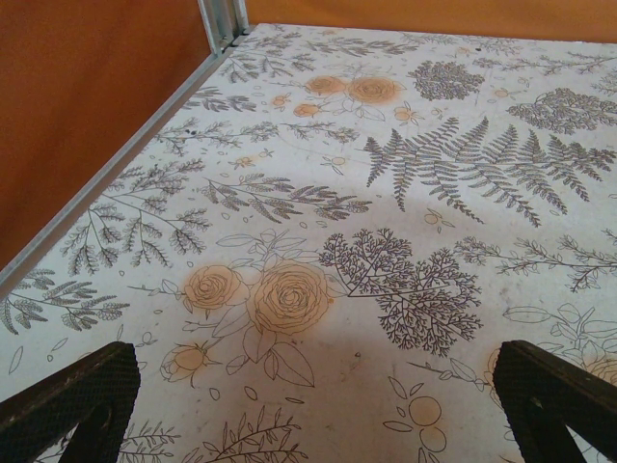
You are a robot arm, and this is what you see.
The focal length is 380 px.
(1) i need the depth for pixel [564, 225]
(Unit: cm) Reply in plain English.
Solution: Roughly 20.0 centimeters.
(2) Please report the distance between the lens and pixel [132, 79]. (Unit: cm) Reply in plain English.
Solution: 34.3 centimeters, roughly.
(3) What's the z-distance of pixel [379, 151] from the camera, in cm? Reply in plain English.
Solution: 25.2 centimeters or so.
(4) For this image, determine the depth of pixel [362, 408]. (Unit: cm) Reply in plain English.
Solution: Depth: 15.1 centimeters.
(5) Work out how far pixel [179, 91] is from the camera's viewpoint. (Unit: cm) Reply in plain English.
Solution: About 40.3 centimeters from the camera.
